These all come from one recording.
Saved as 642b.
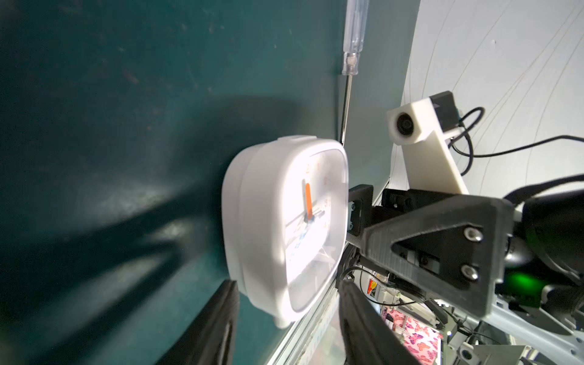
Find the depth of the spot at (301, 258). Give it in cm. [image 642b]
15.5 cm
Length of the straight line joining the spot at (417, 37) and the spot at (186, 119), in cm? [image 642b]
60.4 cm
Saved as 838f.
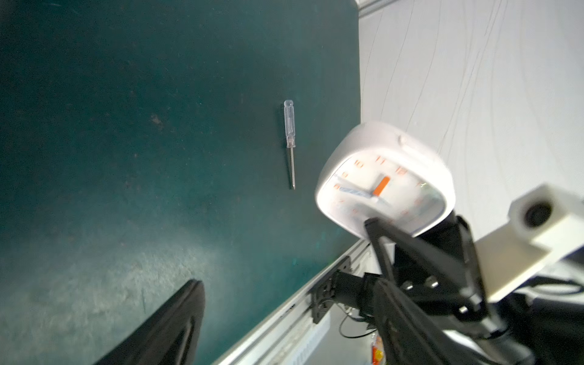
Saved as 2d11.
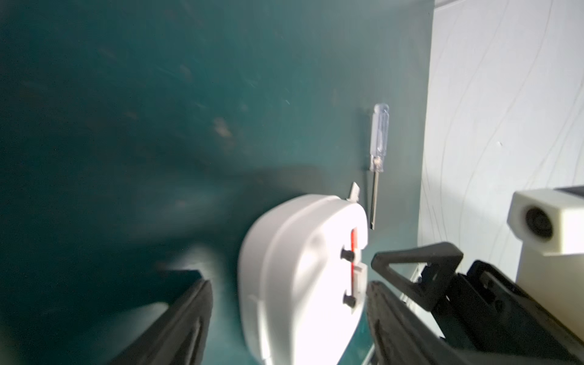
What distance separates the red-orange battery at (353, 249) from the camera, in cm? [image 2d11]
14.6 cm
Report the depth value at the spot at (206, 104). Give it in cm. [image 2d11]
8.8 cm
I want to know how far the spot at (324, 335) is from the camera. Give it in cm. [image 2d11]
11.6 cm
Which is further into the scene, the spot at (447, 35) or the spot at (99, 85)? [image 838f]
the spot at (447, 35)
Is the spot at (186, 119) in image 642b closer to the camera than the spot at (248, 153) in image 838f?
yes
